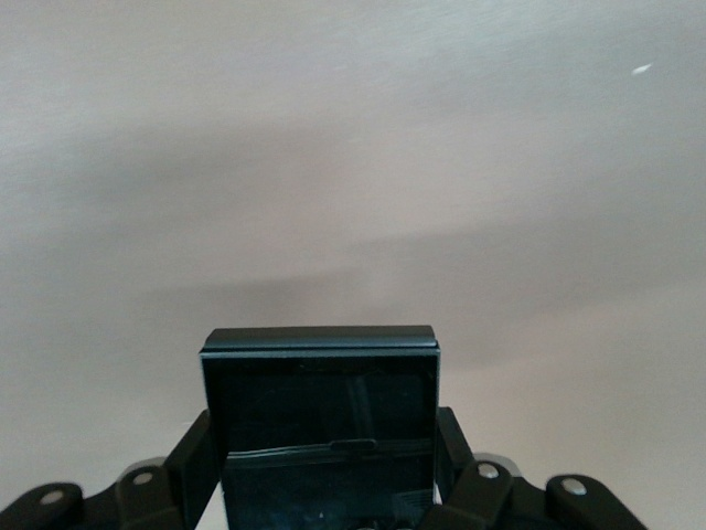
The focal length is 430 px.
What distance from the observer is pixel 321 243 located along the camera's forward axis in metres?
0.217

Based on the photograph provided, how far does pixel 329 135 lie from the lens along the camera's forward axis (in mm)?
198

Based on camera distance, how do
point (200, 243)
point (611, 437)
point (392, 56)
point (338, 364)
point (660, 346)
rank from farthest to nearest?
1. point (611, 437)
2. point (660, 346)
3. point (200, 243)
4. point (392, 56)
5. point (338, 364)

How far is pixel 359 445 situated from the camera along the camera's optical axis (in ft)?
0.439

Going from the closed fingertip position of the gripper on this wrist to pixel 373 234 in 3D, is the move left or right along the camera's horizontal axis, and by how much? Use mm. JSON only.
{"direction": "right", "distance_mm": 20}

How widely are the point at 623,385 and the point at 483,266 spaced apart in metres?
0.134

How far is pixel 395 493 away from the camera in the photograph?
13.8cm

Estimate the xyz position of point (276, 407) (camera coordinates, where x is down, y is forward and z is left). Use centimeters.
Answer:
(4.3, 13.1, 2.4)

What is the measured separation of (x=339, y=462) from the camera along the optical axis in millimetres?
135

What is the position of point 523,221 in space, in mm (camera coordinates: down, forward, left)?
(-24, 223, -88)

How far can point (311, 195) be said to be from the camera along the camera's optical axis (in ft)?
0.681

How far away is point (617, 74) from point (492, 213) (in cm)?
8.5

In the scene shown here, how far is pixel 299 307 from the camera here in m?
0.229

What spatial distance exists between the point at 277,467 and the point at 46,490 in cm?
6.1

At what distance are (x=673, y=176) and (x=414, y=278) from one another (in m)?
0.146

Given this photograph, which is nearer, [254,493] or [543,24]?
[254,493]

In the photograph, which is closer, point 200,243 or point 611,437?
point 200,243

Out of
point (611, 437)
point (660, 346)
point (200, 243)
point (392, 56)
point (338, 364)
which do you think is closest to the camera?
point (338, 364)

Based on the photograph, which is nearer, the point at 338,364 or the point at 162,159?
the point at 338,364

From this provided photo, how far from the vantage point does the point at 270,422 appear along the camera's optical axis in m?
0.132

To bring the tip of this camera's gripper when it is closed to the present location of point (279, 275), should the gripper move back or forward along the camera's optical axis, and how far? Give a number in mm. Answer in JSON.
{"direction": "forward", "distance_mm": 57}

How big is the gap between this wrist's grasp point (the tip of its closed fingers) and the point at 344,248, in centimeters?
8.9

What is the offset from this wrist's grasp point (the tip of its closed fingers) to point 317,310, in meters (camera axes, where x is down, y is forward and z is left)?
(-0.036, 0.067, 0.010)

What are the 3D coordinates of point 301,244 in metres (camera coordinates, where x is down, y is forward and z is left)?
(-0.011, 0.216, 0.027)

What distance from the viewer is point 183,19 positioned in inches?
6.91

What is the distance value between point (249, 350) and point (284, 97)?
119 millimetres

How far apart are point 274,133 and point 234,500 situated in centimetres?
14.9
